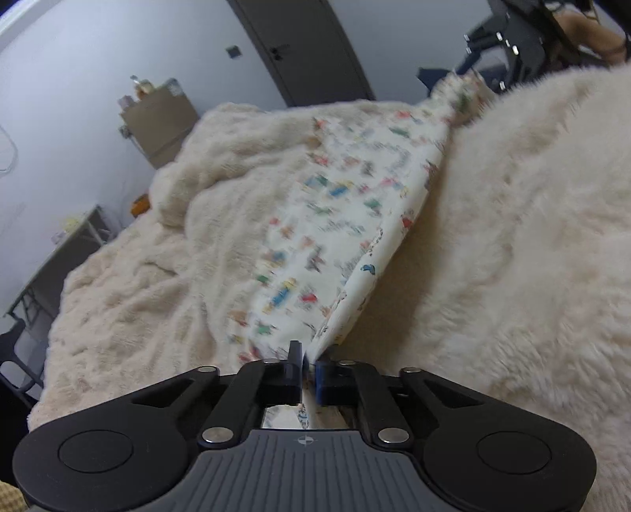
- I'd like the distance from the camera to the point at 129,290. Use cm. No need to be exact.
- 63 cm.
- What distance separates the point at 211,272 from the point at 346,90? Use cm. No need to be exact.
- 222 cm.
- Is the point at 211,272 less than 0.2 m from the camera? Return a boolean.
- False
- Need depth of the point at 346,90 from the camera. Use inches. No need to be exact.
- 78 in.
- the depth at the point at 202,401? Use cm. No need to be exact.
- 8 cm.
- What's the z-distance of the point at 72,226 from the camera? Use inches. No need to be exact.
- 56 in.
